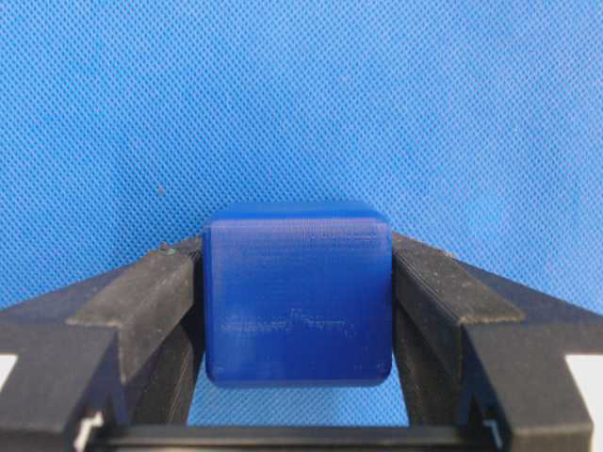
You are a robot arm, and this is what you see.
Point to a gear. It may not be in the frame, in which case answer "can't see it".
can't see it

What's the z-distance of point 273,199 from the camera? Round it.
7 inches.

